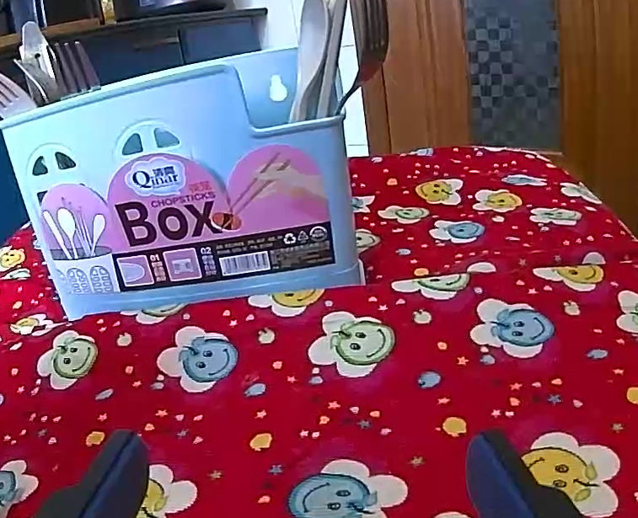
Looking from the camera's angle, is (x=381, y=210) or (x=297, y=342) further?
(x=381, y=210)

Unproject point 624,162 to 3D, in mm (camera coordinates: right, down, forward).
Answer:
(844, -283, 1237)

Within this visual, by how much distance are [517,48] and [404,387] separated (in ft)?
4.261

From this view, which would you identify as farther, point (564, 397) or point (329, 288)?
point (329, 288)

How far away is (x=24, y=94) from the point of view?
0.783 feet

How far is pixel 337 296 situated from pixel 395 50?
1248 millimetres

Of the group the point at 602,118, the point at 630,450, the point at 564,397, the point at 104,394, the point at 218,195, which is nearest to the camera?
the point at 630,450

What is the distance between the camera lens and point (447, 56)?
1.305m

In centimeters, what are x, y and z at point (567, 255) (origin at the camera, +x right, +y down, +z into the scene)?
(15.2, -0.4, 29.1)

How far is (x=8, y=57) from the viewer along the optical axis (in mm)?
664

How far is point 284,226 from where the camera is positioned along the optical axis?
0.880ft

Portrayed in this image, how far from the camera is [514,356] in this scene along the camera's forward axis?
0.685ft

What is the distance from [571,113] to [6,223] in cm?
133.3

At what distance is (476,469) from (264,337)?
157mm

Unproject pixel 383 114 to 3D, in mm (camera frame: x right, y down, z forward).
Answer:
(183, -416, 1436)

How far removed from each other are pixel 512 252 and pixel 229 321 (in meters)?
0.176

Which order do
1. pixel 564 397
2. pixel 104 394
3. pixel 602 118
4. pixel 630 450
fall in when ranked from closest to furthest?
pixel 630 450 < pixel 564 397 < pixel 104 394 < pixel 602 118

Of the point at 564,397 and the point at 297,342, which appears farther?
the point at 297,342

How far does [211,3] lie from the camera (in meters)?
1.221

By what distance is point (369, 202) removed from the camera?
42.3 cm

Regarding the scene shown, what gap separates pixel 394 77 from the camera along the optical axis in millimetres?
1378

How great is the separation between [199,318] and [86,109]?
4.92 inches

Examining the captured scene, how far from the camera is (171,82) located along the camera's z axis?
23.1 cm
